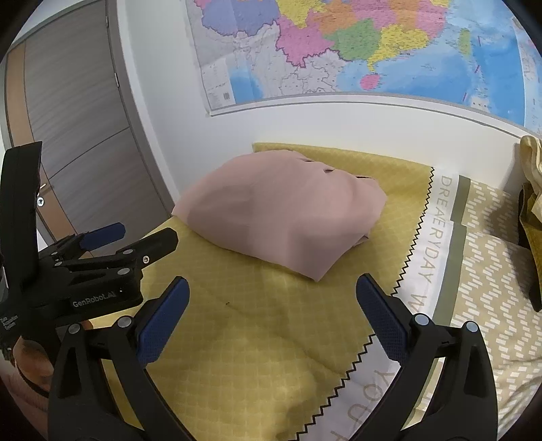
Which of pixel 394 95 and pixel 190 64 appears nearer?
pixel 394 95

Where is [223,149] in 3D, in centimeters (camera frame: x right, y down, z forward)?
(-15.0, -22.3, 61.0)

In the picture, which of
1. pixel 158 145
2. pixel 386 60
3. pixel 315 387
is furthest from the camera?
pixel 158 145

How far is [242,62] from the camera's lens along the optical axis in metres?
0.37

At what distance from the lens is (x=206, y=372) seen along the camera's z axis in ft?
0.47

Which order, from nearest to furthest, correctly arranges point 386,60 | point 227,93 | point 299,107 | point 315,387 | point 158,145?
point 315,387 → point 386,60 → point 299,107 → point 227,93 → point 158,145

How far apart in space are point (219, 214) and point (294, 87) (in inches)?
11.02

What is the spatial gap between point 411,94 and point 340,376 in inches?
13.94

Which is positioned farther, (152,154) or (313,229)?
(152,154)

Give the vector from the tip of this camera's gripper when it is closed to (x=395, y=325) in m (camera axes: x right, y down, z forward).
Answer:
(0.050, 0.006, -0.062)

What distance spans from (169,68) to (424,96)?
0.80 metres

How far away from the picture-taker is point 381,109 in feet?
0.86

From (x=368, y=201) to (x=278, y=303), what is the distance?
162mm

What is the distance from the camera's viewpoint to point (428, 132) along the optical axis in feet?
0.74

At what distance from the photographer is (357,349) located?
138 millimetres

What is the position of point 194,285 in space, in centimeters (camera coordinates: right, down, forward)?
(-9.4, 7.7, 23.5)

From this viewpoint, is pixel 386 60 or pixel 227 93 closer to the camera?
pixel 386 60

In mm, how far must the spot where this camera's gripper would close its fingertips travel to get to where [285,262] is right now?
94

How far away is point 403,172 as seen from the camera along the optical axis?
0.27 m

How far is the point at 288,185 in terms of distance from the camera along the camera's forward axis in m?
0.27

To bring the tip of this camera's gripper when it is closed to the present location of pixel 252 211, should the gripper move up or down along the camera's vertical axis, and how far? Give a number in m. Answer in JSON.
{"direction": "up", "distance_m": 0.050}

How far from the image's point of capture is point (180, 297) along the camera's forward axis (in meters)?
0.10

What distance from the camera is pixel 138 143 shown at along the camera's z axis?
95.5cm

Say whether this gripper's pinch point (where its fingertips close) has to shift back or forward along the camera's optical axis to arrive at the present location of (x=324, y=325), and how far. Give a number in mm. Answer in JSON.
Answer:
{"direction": "forward", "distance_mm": 37}

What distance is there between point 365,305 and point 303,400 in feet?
0.31

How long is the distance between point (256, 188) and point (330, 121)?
0.642ft

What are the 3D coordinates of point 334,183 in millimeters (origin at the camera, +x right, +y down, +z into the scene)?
(83, -51, 266)
